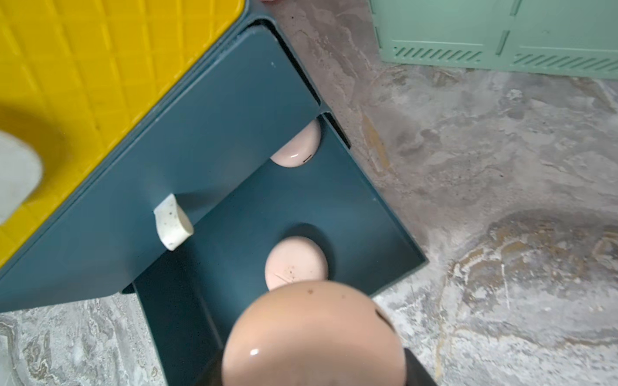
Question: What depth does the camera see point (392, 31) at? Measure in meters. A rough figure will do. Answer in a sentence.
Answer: The distance between the lens and point (392, 31) is 0.21 meters.

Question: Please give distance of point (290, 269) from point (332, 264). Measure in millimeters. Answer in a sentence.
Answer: In the real scene, point (290, 269) and point (332, 264) are separated by 35 millimeters, point to point.

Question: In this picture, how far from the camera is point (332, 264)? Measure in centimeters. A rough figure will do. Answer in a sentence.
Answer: Looking through the camera, point (332, 264) is about 23 centimeters away.

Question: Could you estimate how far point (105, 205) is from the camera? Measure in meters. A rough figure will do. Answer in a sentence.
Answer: In camera coordinates, point (105, 205) has a depth of 0.13 meters.

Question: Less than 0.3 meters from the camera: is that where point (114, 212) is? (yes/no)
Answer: Yes.

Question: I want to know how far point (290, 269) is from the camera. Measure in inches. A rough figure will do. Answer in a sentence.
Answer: Point (290, 269) sits 8 inches from the camera.

